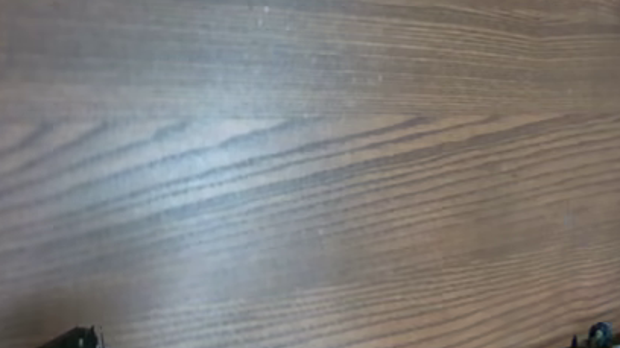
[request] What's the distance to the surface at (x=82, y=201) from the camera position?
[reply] About 30.6 centimetres.
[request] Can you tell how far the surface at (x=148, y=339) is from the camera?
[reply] About 30.8 centimetres.
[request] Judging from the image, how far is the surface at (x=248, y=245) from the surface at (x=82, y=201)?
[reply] About 10.4 centimetres.
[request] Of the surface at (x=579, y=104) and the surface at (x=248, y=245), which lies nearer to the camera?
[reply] The surface at (x=248, y=245).
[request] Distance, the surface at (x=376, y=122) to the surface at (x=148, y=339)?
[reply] About 21.6 centimetres.
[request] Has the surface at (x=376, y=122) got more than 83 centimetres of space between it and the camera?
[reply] No.
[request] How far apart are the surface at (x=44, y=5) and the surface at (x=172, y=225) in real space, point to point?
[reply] About 15.4 centimetres.
